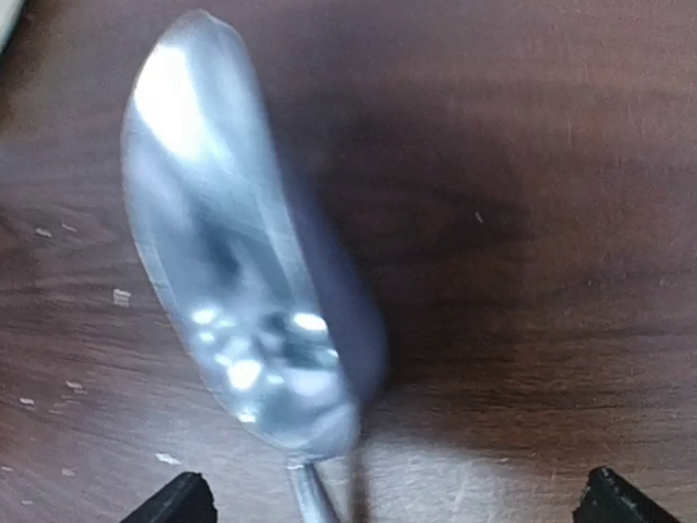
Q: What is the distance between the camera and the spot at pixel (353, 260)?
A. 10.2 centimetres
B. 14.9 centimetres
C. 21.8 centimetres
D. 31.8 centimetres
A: B.
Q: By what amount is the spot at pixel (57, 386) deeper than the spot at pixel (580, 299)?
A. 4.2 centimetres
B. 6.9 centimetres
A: B.
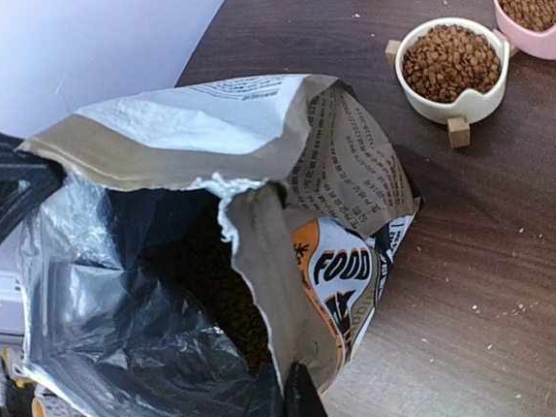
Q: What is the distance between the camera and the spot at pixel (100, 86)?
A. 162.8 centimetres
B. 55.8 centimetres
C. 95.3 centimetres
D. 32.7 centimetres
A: B.
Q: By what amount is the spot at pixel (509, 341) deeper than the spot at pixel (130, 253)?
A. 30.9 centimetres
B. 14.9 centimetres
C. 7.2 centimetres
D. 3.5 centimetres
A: C.
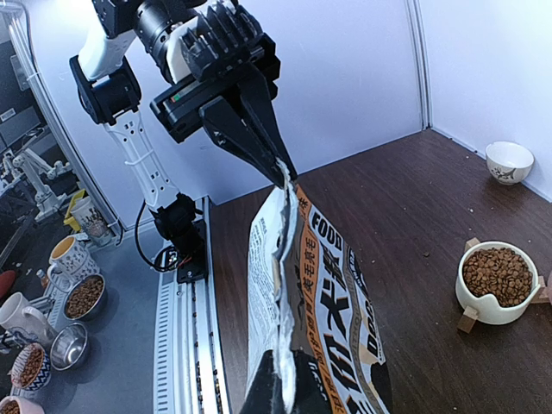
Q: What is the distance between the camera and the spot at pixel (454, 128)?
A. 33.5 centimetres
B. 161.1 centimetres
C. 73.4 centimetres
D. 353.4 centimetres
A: C.
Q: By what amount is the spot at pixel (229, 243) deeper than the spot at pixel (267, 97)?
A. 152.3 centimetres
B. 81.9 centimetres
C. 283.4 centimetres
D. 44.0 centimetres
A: D.
